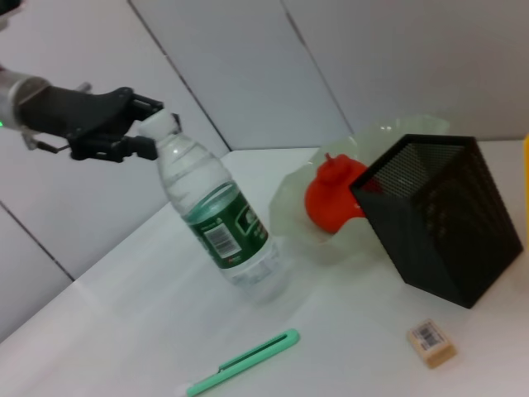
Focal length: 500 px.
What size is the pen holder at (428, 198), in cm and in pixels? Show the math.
True size: about 13.4 cm
Edge pixels: (399, 141), (485, 289)
Size in pixels = sqrt((485 - 399)^2 + (289 - 141)^2) = 171 px
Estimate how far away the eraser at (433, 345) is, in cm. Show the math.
True size: about 3.2 cm
Edge pixels: (419, 324), (444, 361)
Size in pixels = sqrt((444 - 419)^2 + (361 - 324)^2) = 45 px
Distance from the camera = focal length * true size / size in pixels = 500 * 3.2 / 45 = 35.6 cm
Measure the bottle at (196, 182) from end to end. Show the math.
True size: about 22.7 cm
Edge pixels: (149, 117), (277, 294)
Size in pixels = sqrt((277 - 149)^2 + (294 - 117)^2) = 218 px
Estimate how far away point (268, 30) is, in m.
0.705
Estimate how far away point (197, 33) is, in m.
0.849
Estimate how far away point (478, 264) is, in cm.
37.9
